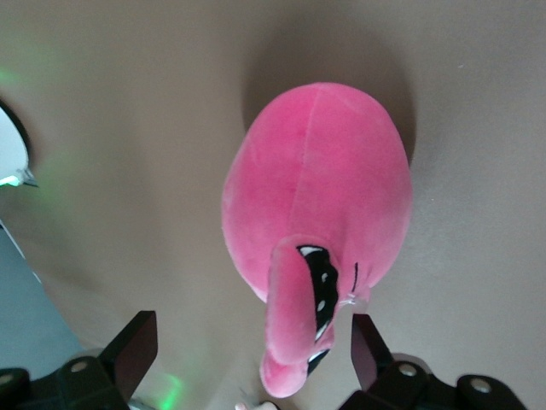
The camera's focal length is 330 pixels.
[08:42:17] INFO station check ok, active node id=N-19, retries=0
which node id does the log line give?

N-19

Looking at this photo, is the spot at (115, 14) or the spot at (293, 142) farther from where the picture was taken?

The spot at (115, 14)

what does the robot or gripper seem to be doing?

it looks like it's reaching for a pink plush toy.

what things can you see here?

a pink plush, black gripper fingers, a white object at the left edge

Tell me the distance from the viewpoint to the toy seen at (316, 197).

18.9 cm

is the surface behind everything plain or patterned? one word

plain

Is the spot at (409, 189) nearer to the point the photo was taken from than the spot at (425, 221)?

Yep

